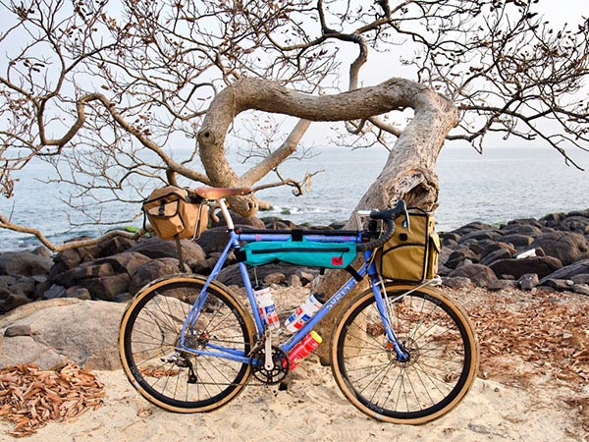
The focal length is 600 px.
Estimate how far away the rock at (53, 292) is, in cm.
995.7
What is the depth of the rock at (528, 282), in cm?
781.2
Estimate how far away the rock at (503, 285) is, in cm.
776.2
